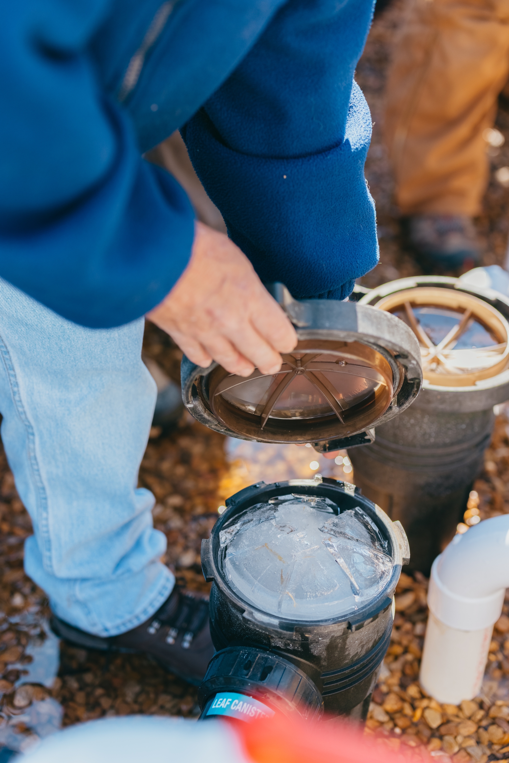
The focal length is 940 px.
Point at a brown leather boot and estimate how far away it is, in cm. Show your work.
Position in the image: (159, 635)
Opposite edges: (52, 631), (210, 637)
Size in the image = sqrt((210 - 52)**2 + (637 - 631)**2) = 158 px
Actual size ~ 16.7 cm
Distance from the camera = focal length * actual size / size in the image = 940 * 16.7 / 158 = 99.4 cm
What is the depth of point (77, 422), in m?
0.84
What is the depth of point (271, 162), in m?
0.73
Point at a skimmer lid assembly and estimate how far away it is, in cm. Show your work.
Position in the image: (314, 380)
Opposite edges: (191, 412), (417, 350)
Size in the image = sqrt((417 - 191)**2 + (412 - 350)**2) = 234 px
Actual size ~ 19.8 cm
Distance from the camera = focal length * actual size / size in the image = 940 * 19.8 / 234 = 79.5 cm
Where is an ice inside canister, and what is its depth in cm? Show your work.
Position in the image: (304, 558)
Opposite edges: (220, 550), (391, 565)
Size in the image = sqrt((391 - 220)**2 + (565 - 550)**2) = 172 px
Actual size ~ 14.4 cm
Distance from the camera = focal length * actual size / size in the image = 940 * 14.4 / 172 = 78.7 cm
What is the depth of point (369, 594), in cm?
76.6
